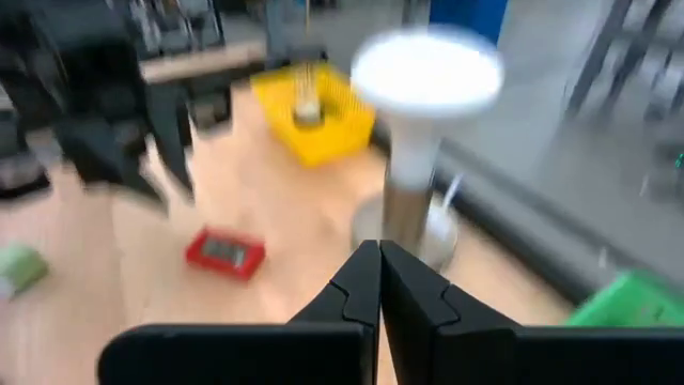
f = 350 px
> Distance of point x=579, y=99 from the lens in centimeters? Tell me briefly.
230 centimetres or so.
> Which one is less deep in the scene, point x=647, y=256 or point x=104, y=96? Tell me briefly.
Point x=104, y=96 is nearer.
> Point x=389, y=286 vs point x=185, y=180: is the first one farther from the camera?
no
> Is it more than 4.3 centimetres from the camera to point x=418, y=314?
yes
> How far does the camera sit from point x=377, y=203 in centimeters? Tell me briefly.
Looks like 34 centimetres.
